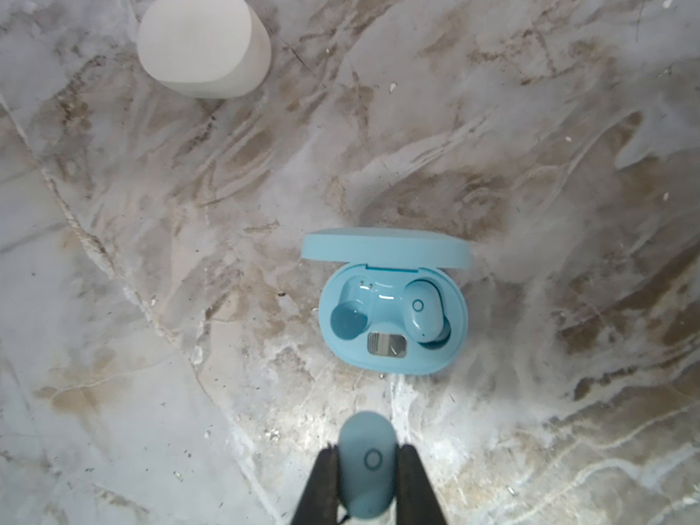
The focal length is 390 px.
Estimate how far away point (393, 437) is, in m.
0.089
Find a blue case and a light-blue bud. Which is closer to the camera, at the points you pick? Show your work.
Blue case: pixel (388, 368), depth ≈ 15.1 cm
Light-blue bud: pixel (365, 479), depth ≈ 8.5 cm
Compare the depths: 8.5 < 15.1
Closer: light-blue bud
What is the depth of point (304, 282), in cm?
18.0
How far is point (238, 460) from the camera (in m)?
0.184
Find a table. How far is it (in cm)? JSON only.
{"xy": [662, 173], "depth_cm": 14.7}
